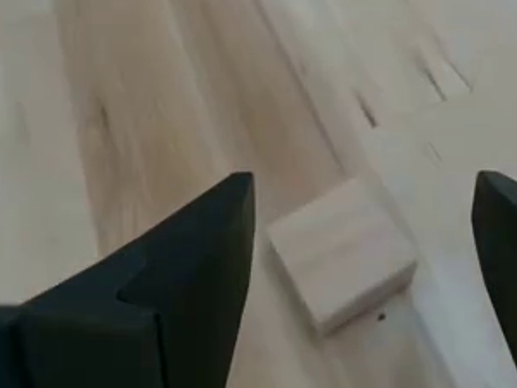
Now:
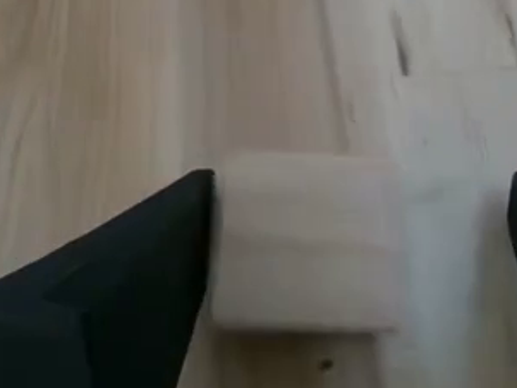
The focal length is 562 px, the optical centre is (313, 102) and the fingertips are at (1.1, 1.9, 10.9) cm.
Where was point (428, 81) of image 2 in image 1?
[391, 127]
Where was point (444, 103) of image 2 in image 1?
[405, 138]
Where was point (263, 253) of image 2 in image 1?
[318, 267]
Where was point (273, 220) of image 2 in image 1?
[314, 245]
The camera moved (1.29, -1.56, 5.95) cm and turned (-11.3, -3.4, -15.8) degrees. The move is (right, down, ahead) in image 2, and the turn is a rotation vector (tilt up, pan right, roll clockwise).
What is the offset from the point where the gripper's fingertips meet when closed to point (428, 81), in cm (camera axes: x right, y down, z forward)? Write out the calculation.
Match in image 1: (391, 127)
Lens distortion: small
Corrected for the turn = (391, 127) rotated by (11.3, 3.4, 15.8) degrees = (431, 42)
Parallax in y = 42 - 81 = -39 px
Pixels from centre = 42 - 102 = -60 px
Depth = (focal length * move down - pixels from centre * move ahead) / parallax = (562 * (-1.56) - (-60) * 5.95) / (-39) = (-876.72 - (-357)) / (-39) = -519.72 / (-39) = 13.3 cm
Right of the camera = (x - centre x) * depth / focal length = (428 - 313) * 13.3 / 562 = 2.7 cm
Down from the camera = (y - centre y) * depth / focal length = (81 - 102) * 13.3 / 562 = -0.5 cm
Offset = (right, down, depth) - fingertips = (2.7, -0.5, 13.3) - (1.1, 1.9, 10.9) = (1.6, -2.4, 2.4) cm
Would the fingertips close on that exact spot? no
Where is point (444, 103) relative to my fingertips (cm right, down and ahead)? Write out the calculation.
Match in image 1: (405, 138)
Lens distortion: small
Corrected for the turn = (405, 138) rotated by (11.3, 3.4, 15.8) degrees = (441, 57)
Parallax in y = 57 - 103 = -46 px
Pixels from centre = 57 - 102 = -45 px
Depth = (focal length * move down - pixels from centre * move ahead) / parallax = (562 * (-1.56) - (-45) * 5.95) / (-46) = (-876.72 - (-267.75)) / (-46) = -608.97 / (-46) = 13.2 cm
Right of the camera = (x - centre x) * depth / focal length = (444 - 313) * 13.2 / 562 = 3.1 cm
Down from the camera = (y - centre y) * depth / focal length = (103 - 102) * 13.2 / 562 = 0.0 cm
Offset = (right, down, depth) - fingertips = (3.1, 0.0, 13.2) - (1.1, 1.9, 10.9) = (2.0, -1.9, 2.3) cm
Would the fingertips close on that exact spot? no
